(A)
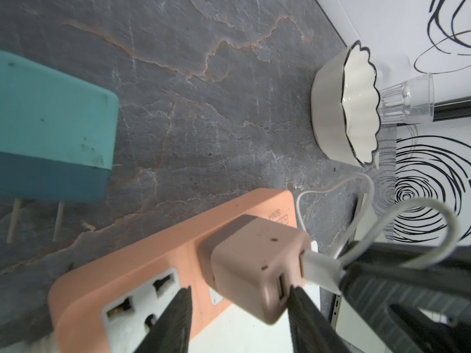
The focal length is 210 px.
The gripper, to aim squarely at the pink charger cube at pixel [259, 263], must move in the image up.
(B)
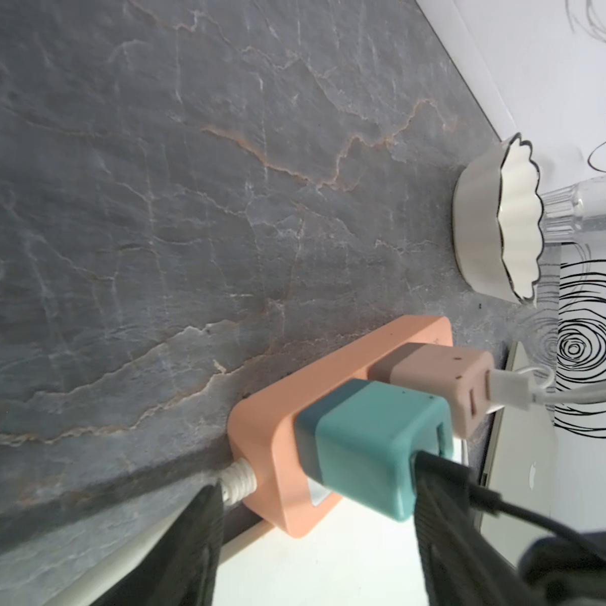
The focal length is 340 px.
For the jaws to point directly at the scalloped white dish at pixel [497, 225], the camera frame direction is up.
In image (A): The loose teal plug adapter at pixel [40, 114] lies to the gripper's left.
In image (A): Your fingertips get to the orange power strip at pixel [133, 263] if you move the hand 49mm to the left, 9mm up and 9mm forward.
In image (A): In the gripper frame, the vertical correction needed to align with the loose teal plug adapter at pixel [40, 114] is 72mm up.
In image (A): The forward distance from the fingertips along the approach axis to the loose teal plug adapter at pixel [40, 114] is 15mm.
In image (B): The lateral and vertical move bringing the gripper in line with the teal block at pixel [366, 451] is 15mm to the right and 3mm up.
